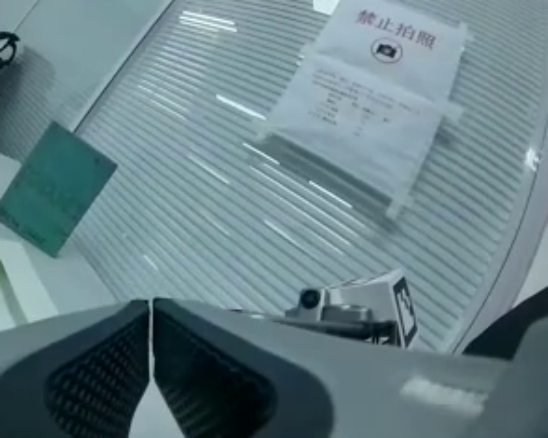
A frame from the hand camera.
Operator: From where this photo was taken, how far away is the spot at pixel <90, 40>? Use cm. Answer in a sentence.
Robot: The spot at pixel <90, 40> appears at a camera distance of 78.3 cm.
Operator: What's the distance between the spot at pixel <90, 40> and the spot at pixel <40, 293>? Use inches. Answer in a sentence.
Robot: The direct distance between the spot at pixel <90, 40> and the spot at pixel <40, 293> works out to 40.1 in.
